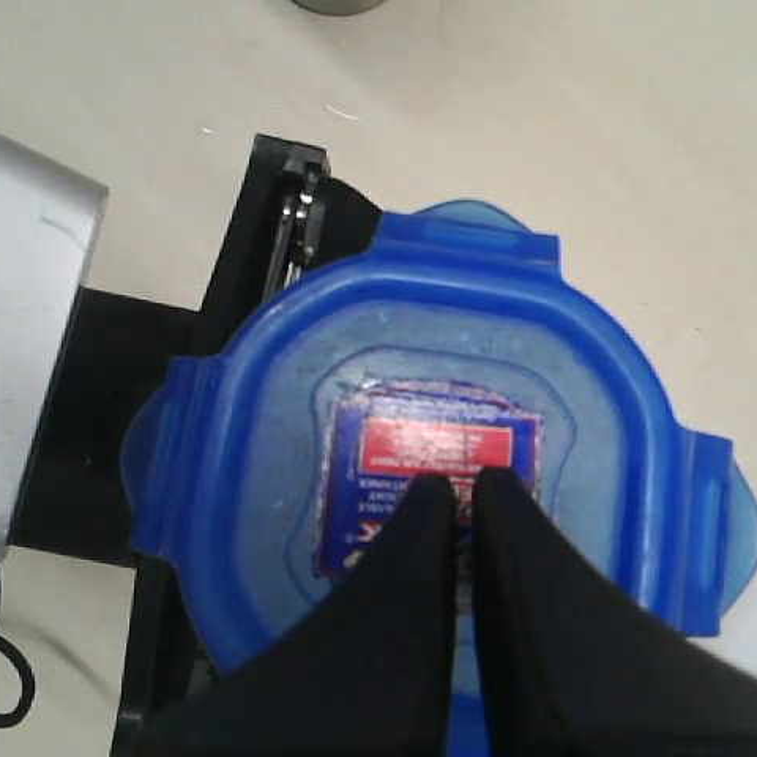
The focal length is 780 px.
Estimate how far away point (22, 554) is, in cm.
29.7
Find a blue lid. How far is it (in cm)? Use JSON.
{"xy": [442, 350], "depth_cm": 13.5}
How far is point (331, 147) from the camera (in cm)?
33.0
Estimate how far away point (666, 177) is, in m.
0.333
